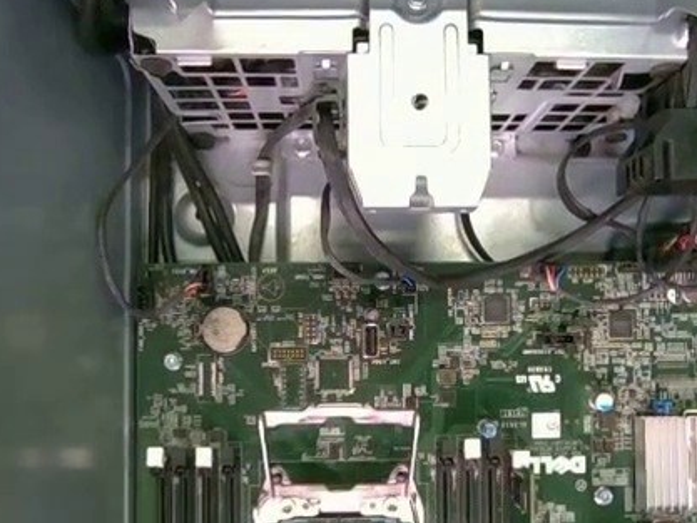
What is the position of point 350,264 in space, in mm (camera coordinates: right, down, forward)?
(1, 2, 302)

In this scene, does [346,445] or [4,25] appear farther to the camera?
[346,445]

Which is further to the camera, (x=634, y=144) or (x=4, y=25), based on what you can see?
(x=634, y=144)

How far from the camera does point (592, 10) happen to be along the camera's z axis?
0.232 m

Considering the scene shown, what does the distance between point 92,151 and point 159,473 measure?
136 mm

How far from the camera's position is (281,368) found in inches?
11.68

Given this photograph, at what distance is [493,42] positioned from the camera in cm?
23.2

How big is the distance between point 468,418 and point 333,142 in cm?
14.0

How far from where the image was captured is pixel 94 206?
0.259 metres

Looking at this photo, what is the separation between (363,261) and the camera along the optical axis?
0.304 metres

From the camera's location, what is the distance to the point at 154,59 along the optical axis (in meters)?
0.236

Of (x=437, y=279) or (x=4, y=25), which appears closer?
(x=4, y=25)

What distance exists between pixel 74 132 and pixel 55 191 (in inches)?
1.10

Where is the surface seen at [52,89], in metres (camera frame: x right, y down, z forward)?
(-0.098, -0.056, 0.224)

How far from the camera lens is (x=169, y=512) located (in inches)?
11.16

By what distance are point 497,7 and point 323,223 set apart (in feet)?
0.397

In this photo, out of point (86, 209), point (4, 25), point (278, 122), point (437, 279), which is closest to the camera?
point (4, 25)

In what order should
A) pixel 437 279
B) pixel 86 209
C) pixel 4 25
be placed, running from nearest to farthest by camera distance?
1. pixel 4 25
2. pixel 86 209
3. pixel 437 279

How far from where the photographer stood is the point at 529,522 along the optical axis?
0.262m

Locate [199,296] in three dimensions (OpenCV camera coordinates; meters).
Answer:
(-0.067, 0.016, 0.300)

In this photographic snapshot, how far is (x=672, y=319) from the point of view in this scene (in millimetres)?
302

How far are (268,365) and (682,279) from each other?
0.194 meters

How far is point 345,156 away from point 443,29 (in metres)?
0.054
